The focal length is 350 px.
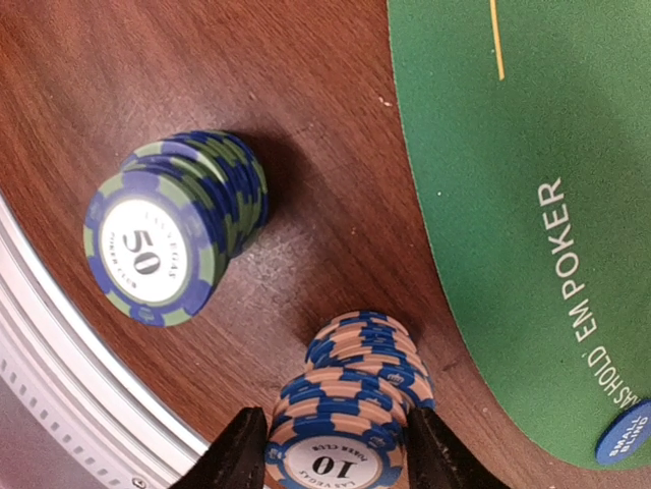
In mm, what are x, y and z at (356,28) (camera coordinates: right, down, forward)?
(8, -69, 97)

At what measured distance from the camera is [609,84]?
0.089 metres

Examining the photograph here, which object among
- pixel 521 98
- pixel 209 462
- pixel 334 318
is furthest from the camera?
pixel 334 318

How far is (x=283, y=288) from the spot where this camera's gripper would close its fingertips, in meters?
0.051

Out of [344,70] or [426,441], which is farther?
[344,70]

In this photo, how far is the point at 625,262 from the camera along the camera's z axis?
0.106 metres

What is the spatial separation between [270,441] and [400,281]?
0.067 meters

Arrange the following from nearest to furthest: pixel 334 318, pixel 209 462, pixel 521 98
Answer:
pixel 209 462, pixel 521 98, pixel 334 318

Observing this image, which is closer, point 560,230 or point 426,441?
point 426,441

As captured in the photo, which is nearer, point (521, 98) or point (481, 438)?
point (521, 98)

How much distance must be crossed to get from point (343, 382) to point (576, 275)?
9.7 centimetres

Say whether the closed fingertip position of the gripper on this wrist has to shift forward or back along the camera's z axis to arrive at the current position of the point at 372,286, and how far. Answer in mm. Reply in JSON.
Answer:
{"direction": "forward", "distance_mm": 26}

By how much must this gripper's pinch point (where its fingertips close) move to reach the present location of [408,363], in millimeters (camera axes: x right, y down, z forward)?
(21, -20, 1)

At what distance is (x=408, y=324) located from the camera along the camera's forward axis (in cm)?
12.1

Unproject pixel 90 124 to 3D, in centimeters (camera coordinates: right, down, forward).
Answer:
(-9.7, -4.7, 11.1)

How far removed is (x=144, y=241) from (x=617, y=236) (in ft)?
0.525

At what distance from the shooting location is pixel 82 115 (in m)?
0.110

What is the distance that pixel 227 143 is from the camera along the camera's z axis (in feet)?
0.301

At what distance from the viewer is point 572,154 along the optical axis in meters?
0.098

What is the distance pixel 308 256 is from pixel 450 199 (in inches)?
2.00

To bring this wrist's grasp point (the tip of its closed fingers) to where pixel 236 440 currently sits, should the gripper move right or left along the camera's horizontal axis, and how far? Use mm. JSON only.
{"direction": "left", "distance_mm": 24}

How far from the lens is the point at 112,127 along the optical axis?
11.0cm

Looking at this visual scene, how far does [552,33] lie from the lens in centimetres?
8.8

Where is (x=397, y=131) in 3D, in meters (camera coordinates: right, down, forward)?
(0.021, -0.035, 0.105)

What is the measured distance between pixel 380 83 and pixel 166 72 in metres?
0.076

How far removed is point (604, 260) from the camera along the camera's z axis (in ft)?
0.349

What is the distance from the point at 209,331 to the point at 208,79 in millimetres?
94
